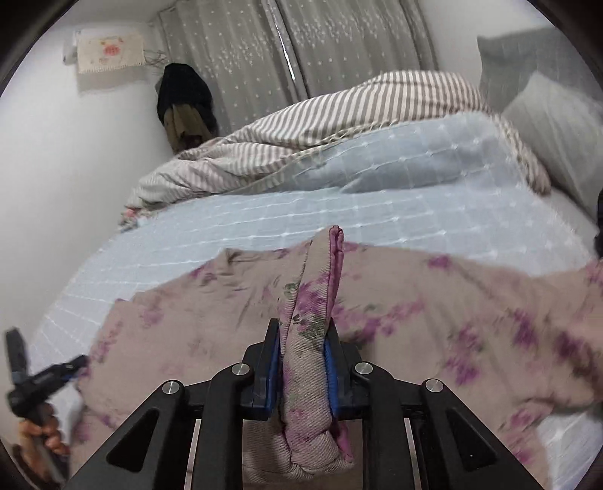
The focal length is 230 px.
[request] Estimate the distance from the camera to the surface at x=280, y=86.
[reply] 1600 millimetres.
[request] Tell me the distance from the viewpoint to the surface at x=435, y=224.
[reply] 352 millimetres.
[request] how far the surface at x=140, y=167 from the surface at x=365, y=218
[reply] 1897 millimetres.
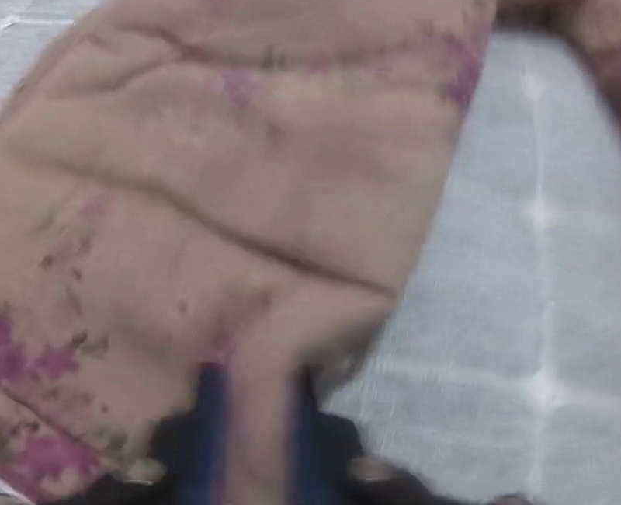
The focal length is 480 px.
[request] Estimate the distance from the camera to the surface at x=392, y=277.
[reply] 125 millimetres.
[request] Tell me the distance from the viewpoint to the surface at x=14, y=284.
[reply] 114 millimetres.
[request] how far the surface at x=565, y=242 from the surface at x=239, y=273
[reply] 116 millimetres.
